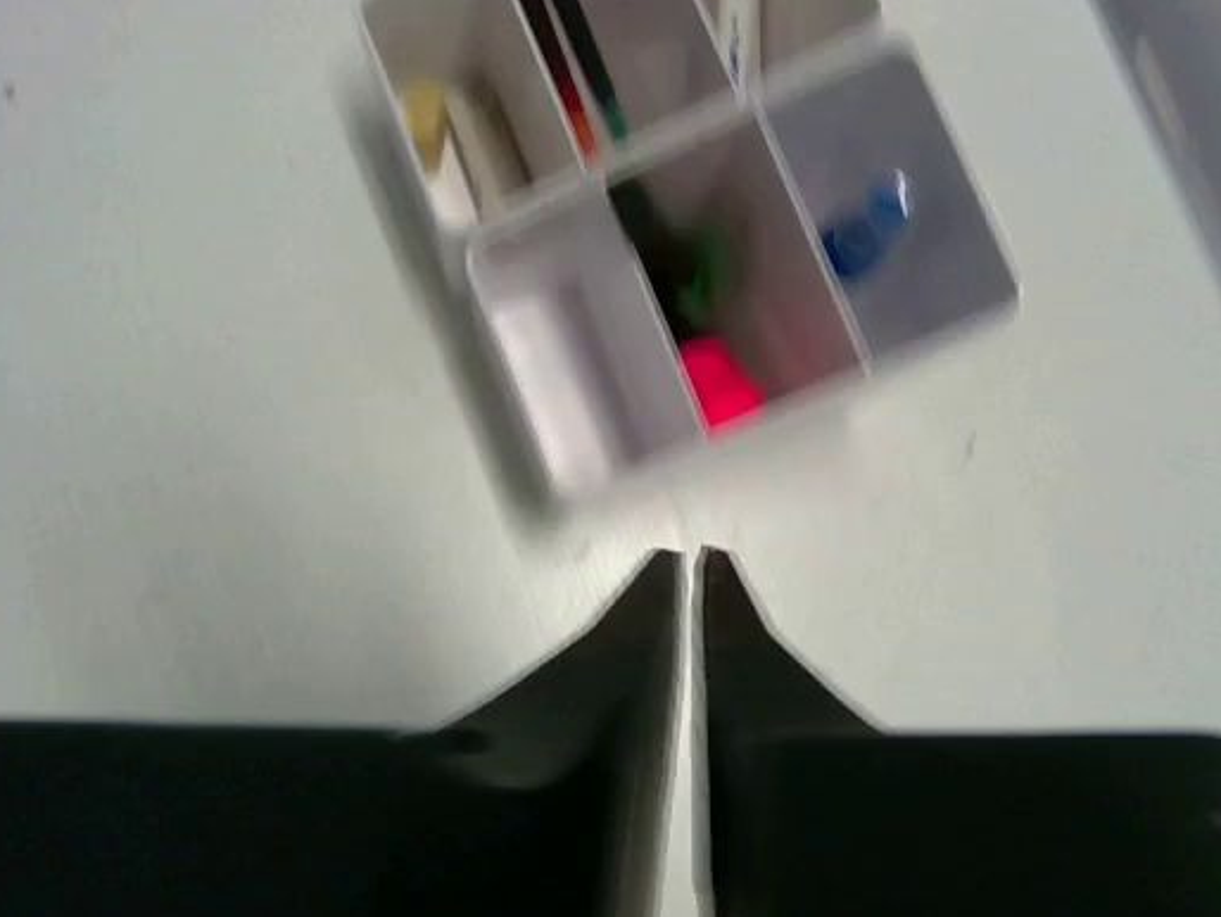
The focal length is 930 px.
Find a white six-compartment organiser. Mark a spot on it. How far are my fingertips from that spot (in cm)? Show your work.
Where the fingertips would meet: pixel (690, 571), depth: about 14.9 cm
White six-compartment organiser: pixel (758, 167), depth: about 30.6 cm
Ahead = object depth - fingertip depth = 30.6 - 14.9 = 15.7 cm
Right of the fingertips: about 1.6 cm
Down from the fingertips: about -11.5 cm
Straight-line distance = sqrt(ahead^2 + right^2 + down^2) = sqrt(15.7^2 + 1.6^2 + (-11.5)^2) = 19.5 cm
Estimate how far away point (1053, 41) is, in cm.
47.4
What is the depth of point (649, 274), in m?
0.355
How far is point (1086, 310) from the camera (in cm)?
44.9
